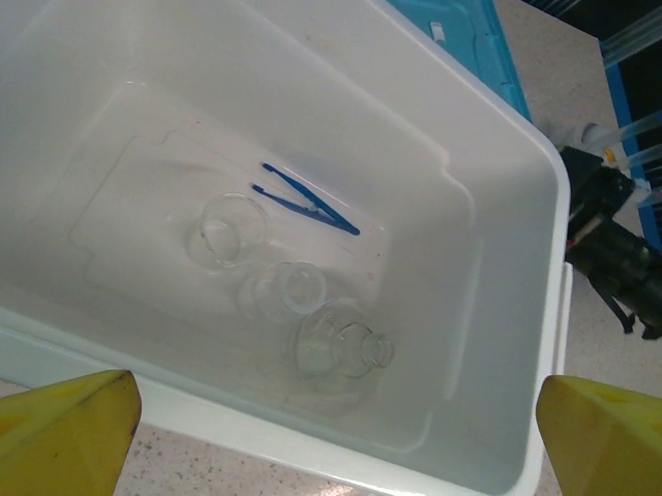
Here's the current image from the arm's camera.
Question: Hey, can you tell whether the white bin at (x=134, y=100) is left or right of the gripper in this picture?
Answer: left

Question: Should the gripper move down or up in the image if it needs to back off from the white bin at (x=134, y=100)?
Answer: down

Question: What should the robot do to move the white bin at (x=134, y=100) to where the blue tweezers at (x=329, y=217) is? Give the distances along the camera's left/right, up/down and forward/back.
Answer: right 153 mm, down 87 mm, forward 65 mm

